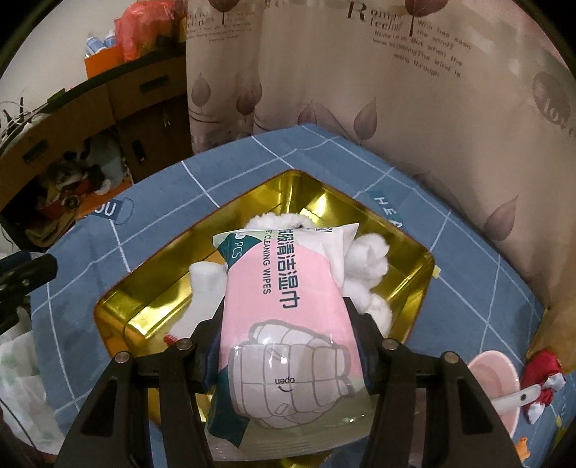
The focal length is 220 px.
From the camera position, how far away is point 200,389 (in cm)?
6.1

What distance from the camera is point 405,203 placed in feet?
0.936

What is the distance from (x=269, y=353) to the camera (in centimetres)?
7.3

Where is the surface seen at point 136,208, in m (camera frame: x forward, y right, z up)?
(0.229, -0.189, 0.046)

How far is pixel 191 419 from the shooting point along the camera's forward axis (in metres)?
0.041

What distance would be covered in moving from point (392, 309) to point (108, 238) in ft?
1.047

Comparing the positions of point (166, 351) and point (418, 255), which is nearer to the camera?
point (166, 351)

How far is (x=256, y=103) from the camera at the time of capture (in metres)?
0.428

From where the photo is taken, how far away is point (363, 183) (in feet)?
0.998

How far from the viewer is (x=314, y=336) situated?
7.6 centimetres

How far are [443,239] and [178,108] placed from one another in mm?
801

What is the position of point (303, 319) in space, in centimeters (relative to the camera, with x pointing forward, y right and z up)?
(8.1, 0.6, -2.8)

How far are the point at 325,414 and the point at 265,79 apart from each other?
1.696 feet

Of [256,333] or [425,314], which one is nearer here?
[256,333]

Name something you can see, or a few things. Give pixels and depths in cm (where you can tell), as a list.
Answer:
- fluffy white plush toy (371, 266): 15.8 cm
- gold tray (414, 266): 19.0 cm
- white knit glove (205, 281): 15.1 cm
- red-and-white bow (544, 378)
- blue checked cloth (468, 259): 23.3 cm
- pink bowl (493, 374)

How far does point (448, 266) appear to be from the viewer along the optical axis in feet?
0.733

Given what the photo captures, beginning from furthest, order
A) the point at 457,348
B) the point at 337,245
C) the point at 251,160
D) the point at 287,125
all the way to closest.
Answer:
the point at 287,125, the point at 251,160, the point at 457,348, the point at 337,245

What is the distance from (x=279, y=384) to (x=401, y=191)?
324 millimetres
